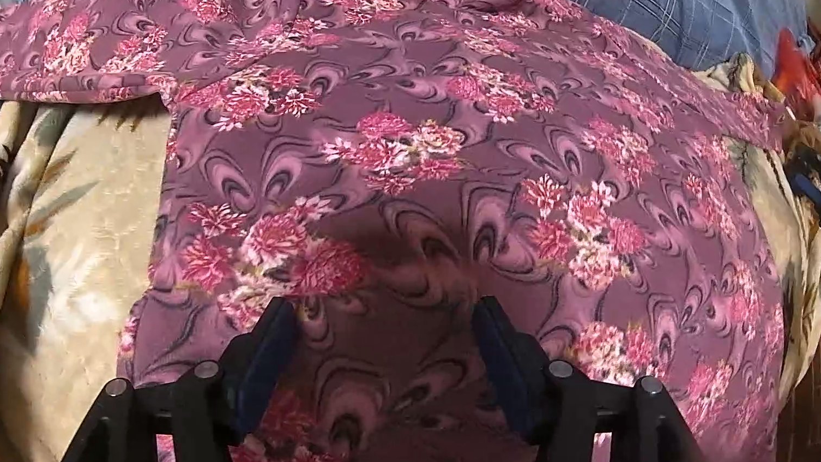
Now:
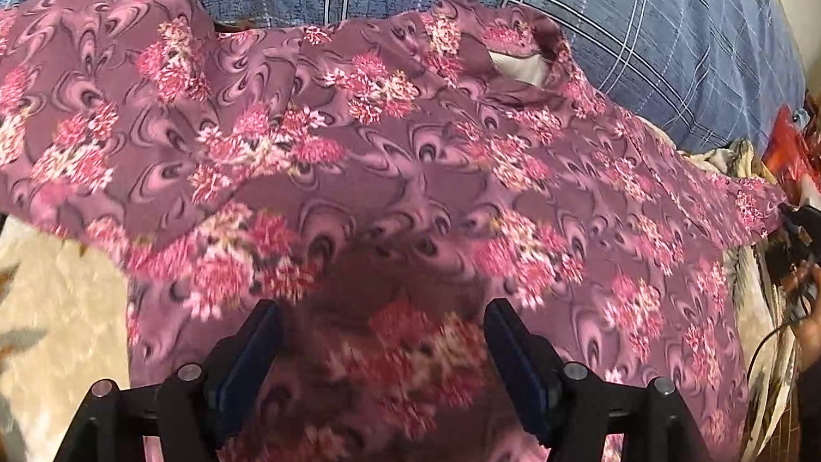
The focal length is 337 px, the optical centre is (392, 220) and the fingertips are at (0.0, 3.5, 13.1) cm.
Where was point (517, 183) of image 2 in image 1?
[487, 51]
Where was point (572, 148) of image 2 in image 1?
[547, 39]
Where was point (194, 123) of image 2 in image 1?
[225, 35]
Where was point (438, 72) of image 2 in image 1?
out of view
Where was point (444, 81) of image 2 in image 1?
out of view
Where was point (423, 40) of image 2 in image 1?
out of view
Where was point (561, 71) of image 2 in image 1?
out of view
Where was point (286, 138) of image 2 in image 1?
[296, 35]
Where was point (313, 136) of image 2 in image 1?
[317, 33]
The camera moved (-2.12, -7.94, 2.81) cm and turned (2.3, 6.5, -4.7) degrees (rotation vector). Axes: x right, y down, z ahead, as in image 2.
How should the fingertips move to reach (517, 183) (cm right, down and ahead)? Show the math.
Match in image 1: (487, 51)
Lens distortion: too large to triangulate
Depth by eye ~ 18.1 cm
Right of the camera ~ 7.1 cm
Down from the camera ~ -2.1 cm
Offset = (right, down, depth) - fingertips = (7.1, -2.1, 18.1) - (0.0, 3.5, 13.1) = (7.1, -5.6, 5.0) cm
Between the fingers? no
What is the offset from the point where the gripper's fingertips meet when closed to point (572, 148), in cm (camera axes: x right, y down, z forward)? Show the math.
Match in image 1: (547, 39)
Lens distortion: too large to triangulate
Depth by eye ~ 22.1 cm
Right of the camera ~ 13.4 cm
Down from the camera ~ -5.4 cm
Offset = (right, down, depth) - fingertips = (13.4, -5.4, 22.1) - (0.0, 3.5, 13.1) = (13.4, -8.9, 9.0) cm
Between the fingers? no
